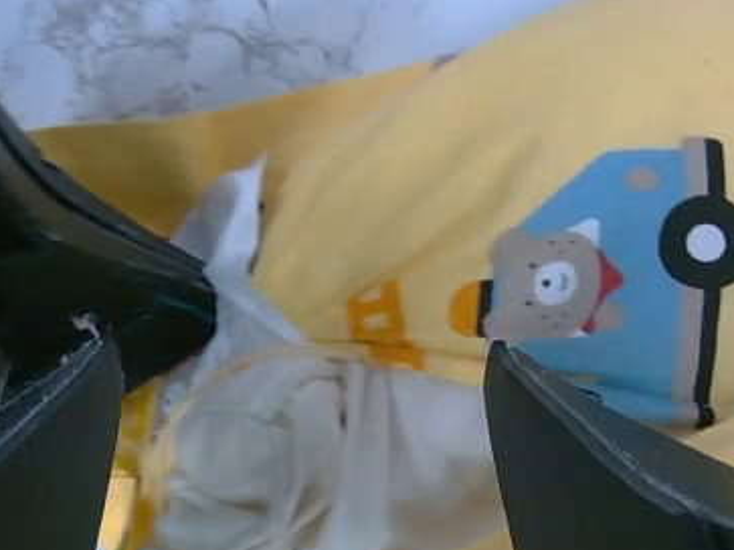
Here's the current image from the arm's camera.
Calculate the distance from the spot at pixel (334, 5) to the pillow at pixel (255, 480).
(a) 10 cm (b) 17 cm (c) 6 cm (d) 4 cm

(b)

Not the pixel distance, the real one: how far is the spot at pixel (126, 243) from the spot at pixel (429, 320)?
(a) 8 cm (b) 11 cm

(a)

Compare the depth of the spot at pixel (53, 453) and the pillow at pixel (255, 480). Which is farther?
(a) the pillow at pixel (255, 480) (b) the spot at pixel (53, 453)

(a)

